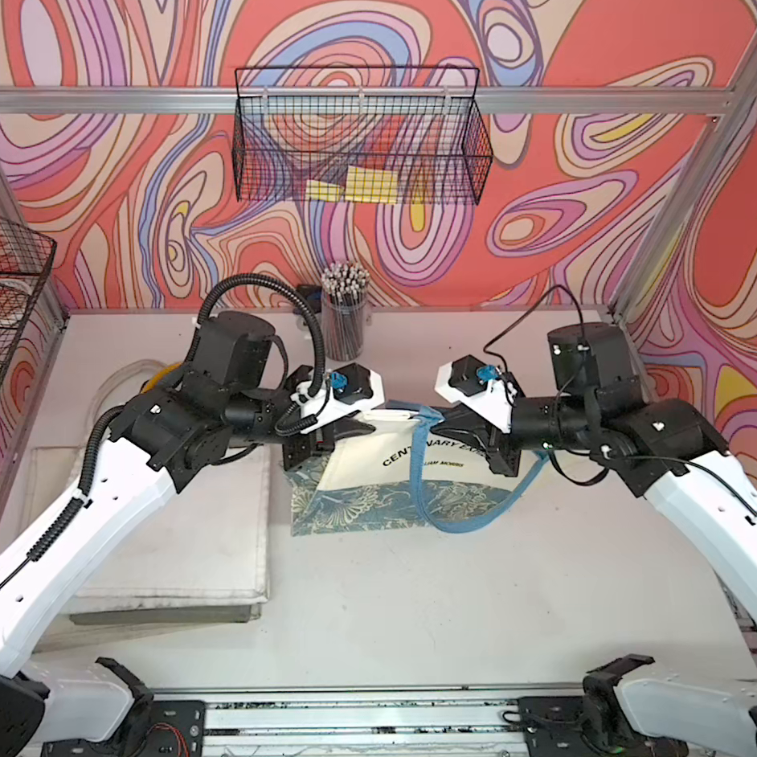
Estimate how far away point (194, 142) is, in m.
0.994
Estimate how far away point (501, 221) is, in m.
1.119
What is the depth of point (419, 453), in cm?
68.5
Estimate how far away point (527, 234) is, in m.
1.139
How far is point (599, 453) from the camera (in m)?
0.530
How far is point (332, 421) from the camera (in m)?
0.581
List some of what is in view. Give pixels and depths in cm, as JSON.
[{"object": "olive green canvas bag", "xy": [132, 615], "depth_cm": 80.7}, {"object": "yellow sticky notes", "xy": [362, 184], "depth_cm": 93.3}, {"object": "aluminium frame crossbar", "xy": [34, 97], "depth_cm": 91.0}, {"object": "black cup of sticks", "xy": [346, 285], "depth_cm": 101.7}]
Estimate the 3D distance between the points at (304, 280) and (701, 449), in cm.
84.6
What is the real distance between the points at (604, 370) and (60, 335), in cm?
105.4
